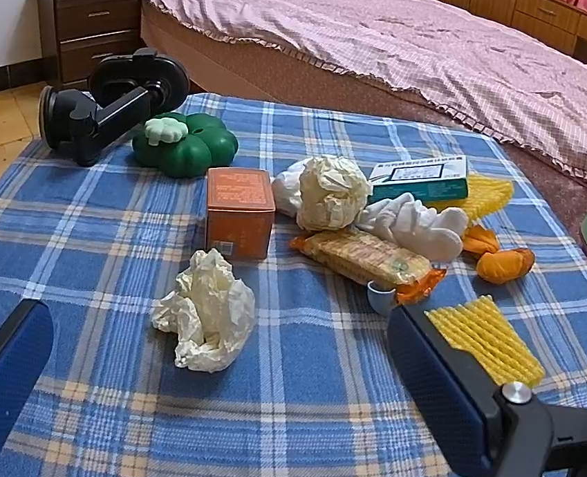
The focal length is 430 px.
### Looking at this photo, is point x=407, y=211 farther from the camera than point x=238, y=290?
yes

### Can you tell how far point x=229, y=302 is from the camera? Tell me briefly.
Depth: 20.1 cm.

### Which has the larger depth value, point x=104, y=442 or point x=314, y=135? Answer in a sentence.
Point x=314, y=135 is more distant.

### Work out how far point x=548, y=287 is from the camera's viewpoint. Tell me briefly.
About 31.7 cm.

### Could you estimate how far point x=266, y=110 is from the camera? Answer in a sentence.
Its depth is about 48.1 cm.

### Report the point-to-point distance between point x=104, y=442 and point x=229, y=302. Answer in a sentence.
They're about 9.5 cm apart.

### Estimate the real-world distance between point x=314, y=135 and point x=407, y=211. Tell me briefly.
roughly 19.8 cm

